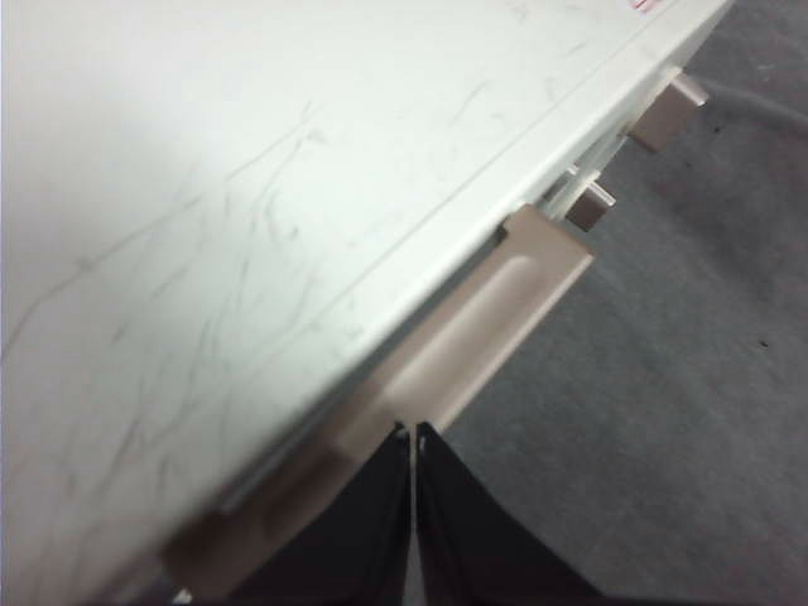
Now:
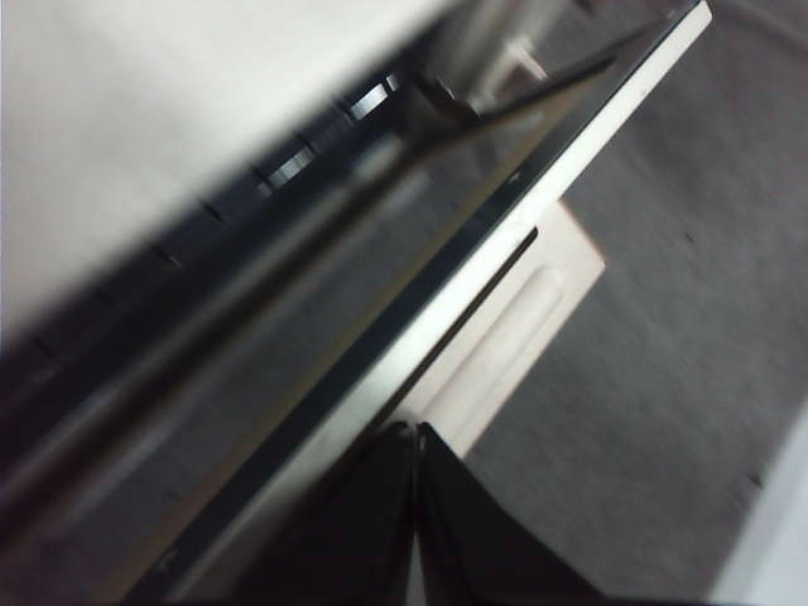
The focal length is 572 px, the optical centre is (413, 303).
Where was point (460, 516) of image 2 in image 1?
on the gripper
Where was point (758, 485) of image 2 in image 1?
out of view
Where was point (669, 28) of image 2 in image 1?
moved
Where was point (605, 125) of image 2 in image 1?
moved
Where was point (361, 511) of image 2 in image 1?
on the gripper
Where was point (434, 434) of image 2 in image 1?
on the gripper
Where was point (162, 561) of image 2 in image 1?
on the gripper
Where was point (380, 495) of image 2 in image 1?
on the gripper
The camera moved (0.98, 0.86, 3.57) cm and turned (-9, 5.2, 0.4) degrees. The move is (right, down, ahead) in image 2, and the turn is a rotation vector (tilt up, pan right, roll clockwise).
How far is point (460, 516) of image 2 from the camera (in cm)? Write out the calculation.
Same point in image 1: it moves with the camera, so can't triangulate
Depth by eye ≈ 8.3 cm
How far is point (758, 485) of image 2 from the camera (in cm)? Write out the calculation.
Same point in image 1: out of view, so can't triangulate
Depth by eye ≈ 34.7 cm
